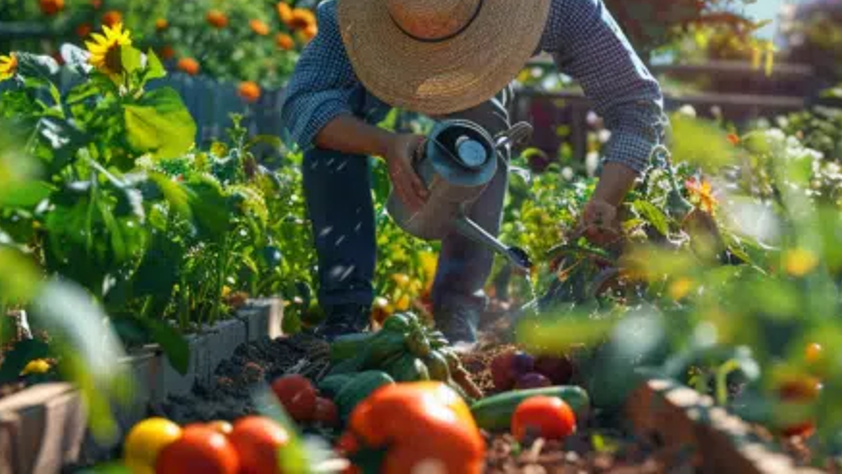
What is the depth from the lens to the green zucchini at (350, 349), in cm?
222.3
